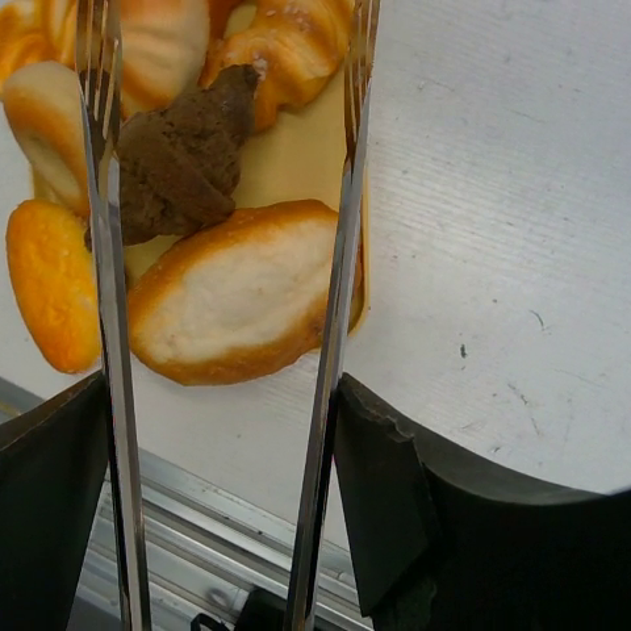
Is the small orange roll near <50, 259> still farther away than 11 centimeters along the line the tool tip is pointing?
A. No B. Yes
B

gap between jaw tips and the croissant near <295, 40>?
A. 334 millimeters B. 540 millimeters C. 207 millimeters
C

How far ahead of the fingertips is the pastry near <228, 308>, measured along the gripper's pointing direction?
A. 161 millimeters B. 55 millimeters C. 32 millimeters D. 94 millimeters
D

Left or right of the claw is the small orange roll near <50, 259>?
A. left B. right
A

